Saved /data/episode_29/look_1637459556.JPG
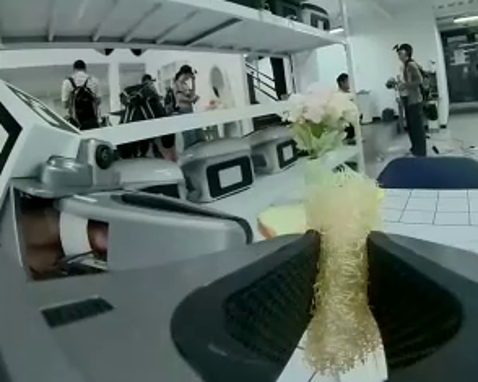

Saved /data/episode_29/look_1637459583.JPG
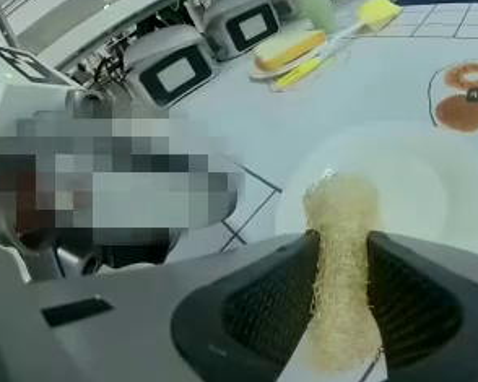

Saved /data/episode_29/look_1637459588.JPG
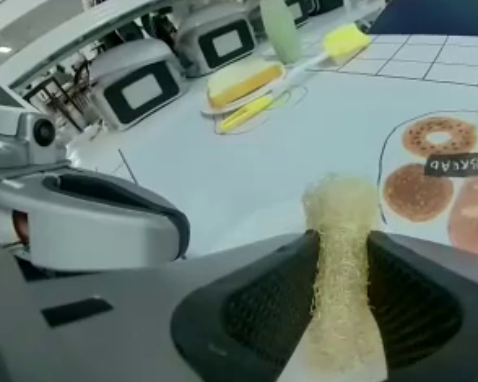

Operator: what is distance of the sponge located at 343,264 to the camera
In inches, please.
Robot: 4.1
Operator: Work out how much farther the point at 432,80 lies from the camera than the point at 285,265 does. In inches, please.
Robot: 4.4
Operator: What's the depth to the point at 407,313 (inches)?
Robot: 2.8
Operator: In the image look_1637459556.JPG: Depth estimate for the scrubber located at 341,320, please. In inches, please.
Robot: 4.4
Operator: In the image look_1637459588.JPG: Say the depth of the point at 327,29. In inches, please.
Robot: 40.0
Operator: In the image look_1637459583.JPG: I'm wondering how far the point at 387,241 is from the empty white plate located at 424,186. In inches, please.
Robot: 3.2
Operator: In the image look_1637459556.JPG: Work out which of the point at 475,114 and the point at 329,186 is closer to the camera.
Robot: point at 329,186
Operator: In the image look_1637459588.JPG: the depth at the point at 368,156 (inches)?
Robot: 7.5
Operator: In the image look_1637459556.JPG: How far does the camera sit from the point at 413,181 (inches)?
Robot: 20.9
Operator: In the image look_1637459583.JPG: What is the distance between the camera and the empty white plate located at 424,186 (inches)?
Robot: 5.4
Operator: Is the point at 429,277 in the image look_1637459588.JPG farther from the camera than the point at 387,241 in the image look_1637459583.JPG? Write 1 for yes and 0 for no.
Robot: 0
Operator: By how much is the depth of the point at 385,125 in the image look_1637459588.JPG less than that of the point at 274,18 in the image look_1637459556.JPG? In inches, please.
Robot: 30.6
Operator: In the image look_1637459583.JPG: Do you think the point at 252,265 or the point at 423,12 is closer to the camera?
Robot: point at 252,265
